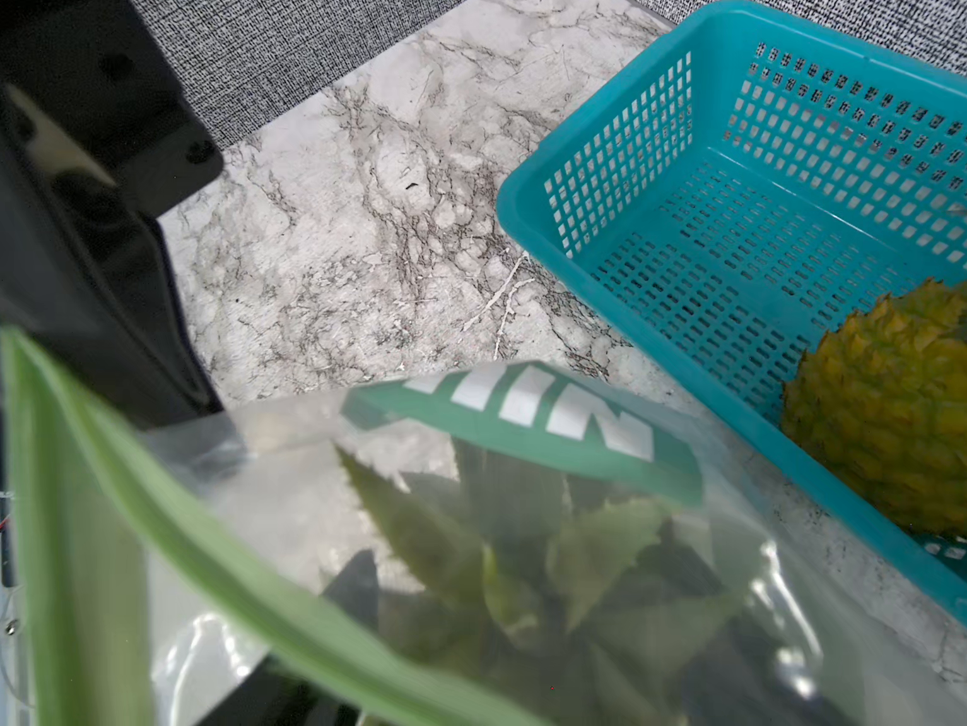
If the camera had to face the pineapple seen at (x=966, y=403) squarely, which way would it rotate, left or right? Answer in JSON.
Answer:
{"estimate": "right"}
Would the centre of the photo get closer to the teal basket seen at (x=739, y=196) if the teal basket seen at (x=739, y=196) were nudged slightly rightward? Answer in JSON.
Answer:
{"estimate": "no"}
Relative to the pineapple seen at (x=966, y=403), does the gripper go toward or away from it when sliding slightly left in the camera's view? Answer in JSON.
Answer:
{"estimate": "away from"}
